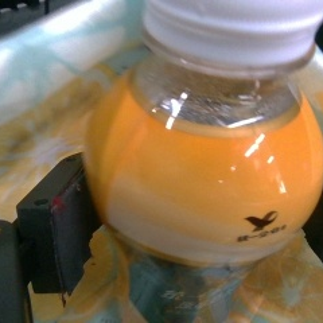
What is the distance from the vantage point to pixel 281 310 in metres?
0.155

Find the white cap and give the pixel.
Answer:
[235,31]

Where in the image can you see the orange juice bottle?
(205,178)

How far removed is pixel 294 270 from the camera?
5.82 inches

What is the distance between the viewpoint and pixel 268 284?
0.518ft

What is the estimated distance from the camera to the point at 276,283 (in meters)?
0.156

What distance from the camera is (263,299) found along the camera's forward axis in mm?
159

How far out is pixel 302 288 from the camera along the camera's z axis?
5.85 inches
